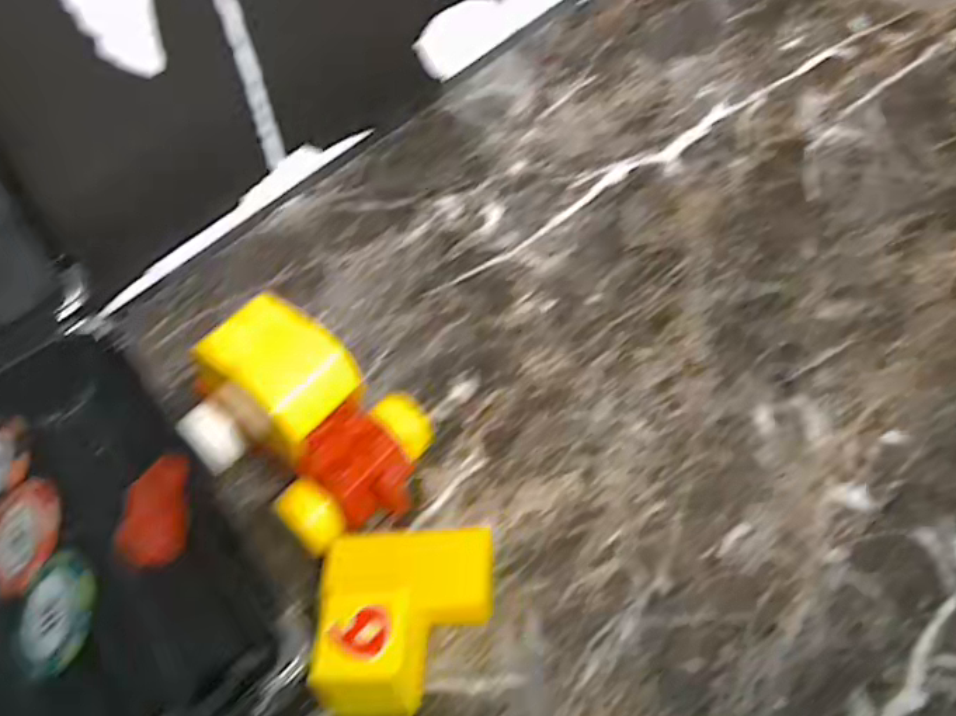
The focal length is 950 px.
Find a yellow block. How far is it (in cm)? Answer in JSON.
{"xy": [403, 583], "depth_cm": 33.3}
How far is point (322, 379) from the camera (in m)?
0.34
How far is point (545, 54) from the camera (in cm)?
58.5
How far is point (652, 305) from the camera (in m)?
0.43
